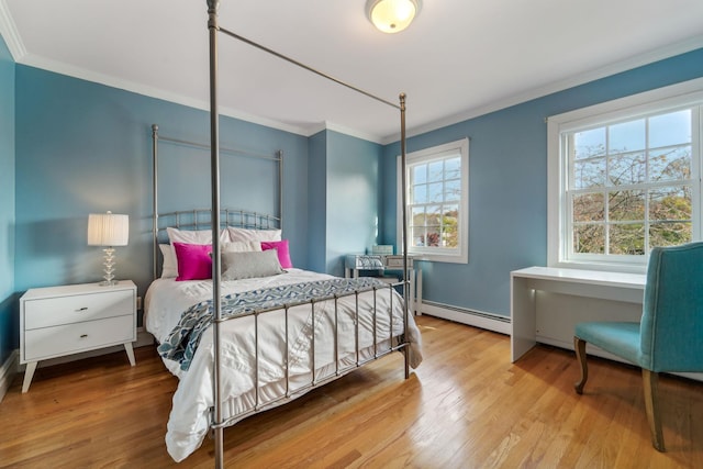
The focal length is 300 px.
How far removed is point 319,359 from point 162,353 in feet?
2.69

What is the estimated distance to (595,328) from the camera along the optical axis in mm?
1890

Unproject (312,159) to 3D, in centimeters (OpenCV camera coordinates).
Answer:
(-51, -98, 393)

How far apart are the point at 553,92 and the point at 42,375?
4.82 meters

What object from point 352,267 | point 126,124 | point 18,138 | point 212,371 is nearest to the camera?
point 212,371

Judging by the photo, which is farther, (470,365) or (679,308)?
(470,365)

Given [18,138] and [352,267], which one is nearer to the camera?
[18,138]

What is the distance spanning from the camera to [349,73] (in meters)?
2.55

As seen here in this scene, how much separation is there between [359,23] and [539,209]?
2.29 metres

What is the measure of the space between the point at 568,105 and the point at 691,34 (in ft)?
2.55

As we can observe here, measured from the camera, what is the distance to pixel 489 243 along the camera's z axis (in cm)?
325

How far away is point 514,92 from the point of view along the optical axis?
9.64 ft

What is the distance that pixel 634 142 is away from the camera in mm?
2465

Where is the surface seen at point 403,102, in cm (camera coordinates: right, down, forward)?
(38, -97, 219)

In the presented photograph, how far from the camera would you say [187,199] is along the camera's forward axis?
3006mm

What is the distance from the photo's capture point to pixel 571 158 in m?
2.78

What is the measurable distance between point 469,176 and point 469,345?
1833 millimetres

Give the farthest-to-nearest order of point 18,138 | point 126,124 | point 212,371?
1. point 126,124
2. point 18,138
3. point 212,371

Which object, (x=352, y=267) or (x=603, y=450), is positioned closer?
(x=603, y=450)

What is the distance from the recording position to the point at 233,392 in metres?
1.36

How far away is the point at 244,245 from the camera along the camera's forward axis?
112 inches

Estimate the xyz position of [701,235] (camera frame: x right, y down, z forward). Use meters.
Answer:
(2.50, 0.01, 2.13)

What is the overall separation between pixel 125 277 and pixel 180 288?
948 mm
